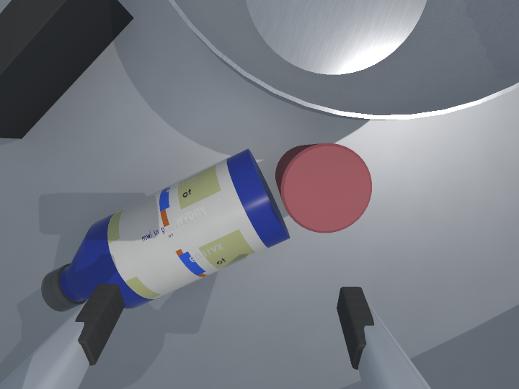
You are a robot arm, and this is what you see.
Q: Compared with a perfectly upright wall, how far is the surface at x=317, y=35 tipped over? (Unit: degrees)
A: 90°.
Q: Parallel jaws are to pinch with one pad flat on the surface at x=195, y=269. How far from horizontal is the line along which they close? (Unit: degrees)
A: 53°.
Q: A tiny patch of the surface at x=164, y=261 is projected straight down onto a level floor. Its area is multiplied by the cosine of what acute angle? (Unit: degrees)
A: 10°.
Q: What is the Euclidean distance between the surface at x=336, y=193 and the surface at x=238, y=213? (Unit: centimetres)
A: 5.5 cm.
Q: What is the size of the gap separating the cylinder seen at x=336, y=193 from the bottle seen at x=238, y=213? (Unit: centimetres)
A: 0.6 cm.
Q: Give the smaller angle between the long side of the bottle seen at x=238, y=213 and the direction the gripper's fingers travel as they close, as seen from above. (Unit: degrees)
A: 26°.
